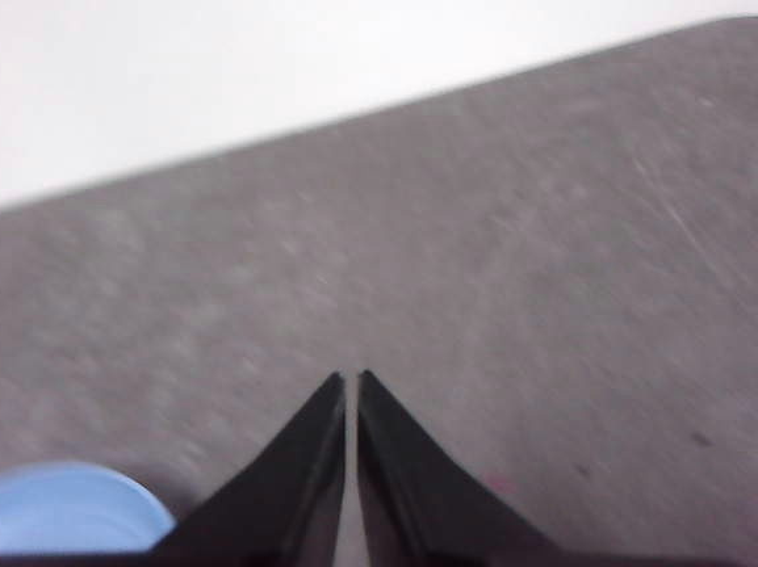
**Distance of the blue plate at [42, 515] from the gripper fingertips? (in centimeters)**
25.1cm.

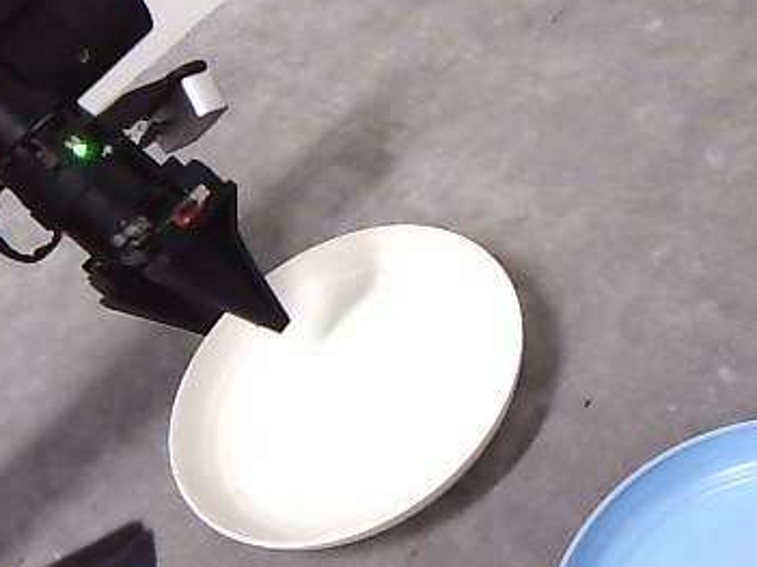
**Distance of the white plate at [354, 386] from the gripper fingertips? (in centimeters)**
40.9cm.

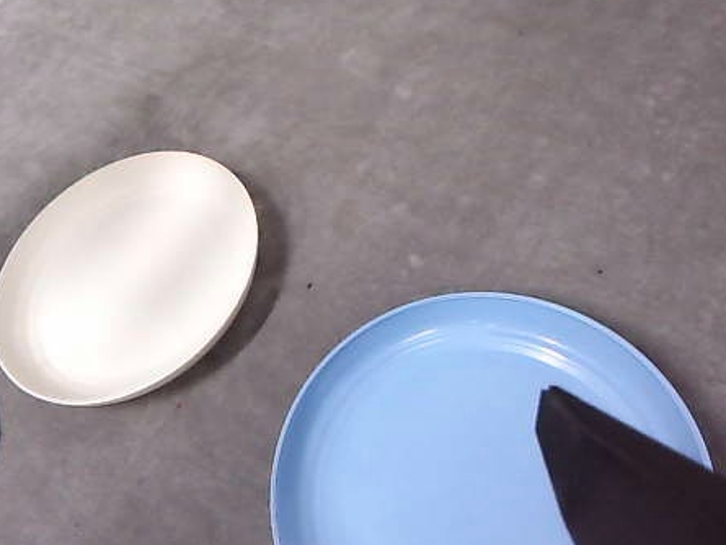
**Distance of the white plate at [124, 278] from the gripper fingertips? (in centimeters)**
40.8cm.

